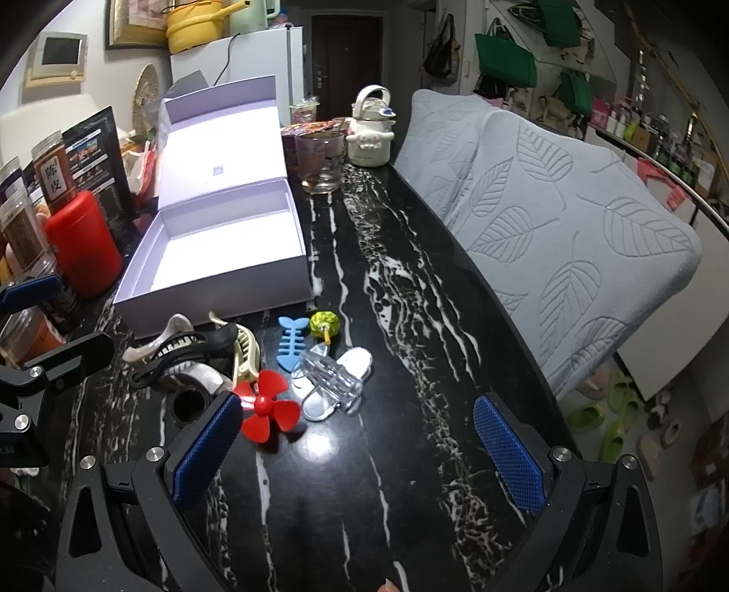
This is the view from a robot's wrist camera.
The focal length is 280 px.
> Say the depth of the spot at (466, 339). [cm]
26.4 cm
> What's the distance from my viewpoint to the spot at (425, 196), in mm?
747 mm
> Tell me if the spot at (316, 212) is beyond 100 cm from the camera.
No
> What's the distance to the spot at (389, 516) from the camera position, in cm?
15.7 cm
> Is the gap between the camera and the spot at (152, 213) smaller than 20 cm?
No
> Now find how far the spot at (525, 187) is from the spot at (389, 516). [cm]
47.5 cm
